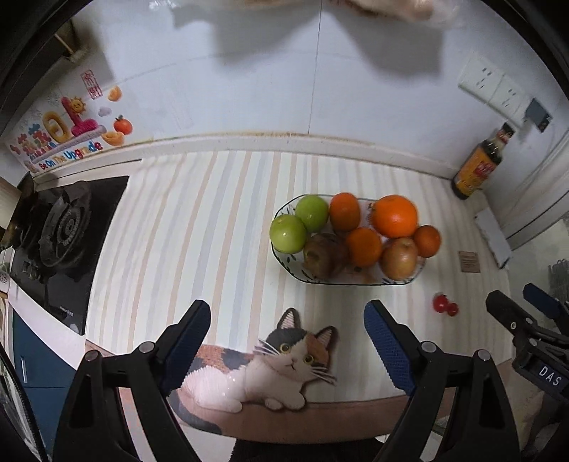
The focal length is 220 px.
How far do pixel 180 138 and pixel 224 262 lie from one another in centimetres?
31.7

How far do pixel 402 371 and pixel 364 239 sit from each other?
258 mm

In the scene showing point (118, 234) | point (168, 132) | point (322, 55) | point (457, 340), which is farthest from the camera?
point (168, 132)

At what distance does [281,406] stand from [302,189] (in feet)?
1.252

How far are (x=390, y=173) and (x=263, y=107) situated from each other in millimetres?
309

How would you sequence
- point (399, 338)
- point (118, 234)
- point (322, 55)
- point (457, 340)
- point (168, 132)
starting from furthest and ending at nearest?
point (168, 132)
point (118, 234)
point (457, 340)
point (322, 55)
point (399, 338)

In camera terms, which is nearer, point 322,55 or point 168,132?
point 322,55

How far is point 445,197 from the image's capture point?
41.8cm

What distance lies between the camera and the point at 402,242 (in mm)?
296

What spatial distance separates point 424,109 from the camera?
301mm

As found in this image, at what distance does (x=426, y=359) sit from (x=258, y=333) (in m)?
0.279

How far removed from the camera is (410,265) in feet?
0.938

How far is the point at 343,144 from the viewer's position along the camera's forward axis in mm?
417

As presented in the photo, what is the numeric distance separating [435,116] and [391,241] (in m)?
0.283

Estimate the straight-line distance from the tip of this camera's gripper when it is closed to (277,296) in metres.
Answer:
0.208

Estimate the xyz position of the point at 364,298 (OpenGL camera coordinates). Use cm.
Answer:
(12.8, -9.4, -33.0)

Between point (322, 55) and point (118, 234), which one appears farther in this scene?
point (118, 234)

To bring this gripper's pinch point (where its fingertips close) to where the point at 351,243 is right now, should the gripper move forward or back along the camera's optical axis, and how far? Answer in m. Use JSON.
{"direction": "forward", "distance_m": 0.184}

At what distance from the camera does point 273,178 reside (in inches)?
16.60

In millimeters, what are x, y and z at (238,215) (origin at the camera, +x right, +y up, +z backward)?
(-86, 46, -387)

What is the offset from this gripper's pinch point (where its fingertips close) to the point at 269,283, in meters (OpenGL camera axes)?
(-0.026, -0.032, -0.209)

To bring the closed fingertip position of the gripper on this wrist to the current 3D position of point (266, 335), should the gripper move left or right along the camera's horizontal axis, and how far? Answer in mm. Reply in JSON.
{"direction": "left", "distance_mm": 29}

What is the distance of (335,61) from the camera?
255 millimetres

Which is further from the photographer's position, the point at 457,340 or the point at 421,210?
the point at 421,210

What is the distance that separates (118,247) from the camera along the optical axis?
14.07 inches

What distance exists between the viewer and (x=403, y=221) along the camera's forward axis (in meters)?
0.307

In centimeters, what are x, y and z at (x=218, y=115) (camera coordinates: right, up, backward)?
(-13.7, 25.5, -37.5)
